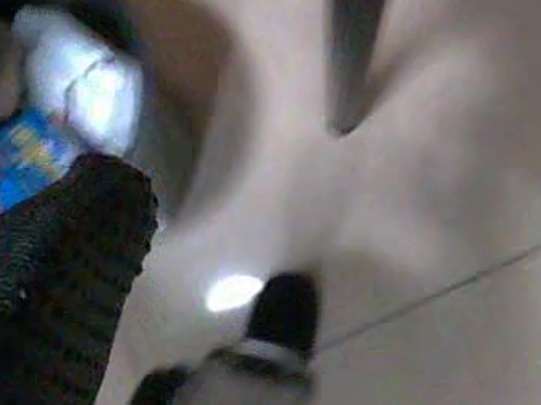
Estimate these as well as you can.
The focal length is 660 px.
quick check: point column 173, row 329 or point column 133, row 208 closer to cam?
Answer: point column 133, row 208
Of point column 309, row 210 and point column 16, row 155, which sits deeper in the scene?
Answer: point column 309, row 210
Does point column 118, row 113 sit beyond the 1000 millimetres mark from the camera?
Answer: no
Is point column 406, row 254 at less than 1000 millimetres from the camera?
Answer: yes
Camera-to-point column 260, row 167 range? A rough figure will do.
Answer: 646 millimetres
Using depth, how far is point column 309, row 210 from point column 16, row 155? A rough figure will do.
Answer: 270 millimetres
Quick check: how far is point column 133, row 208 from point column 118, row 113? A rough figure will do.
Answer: 423 millimetres
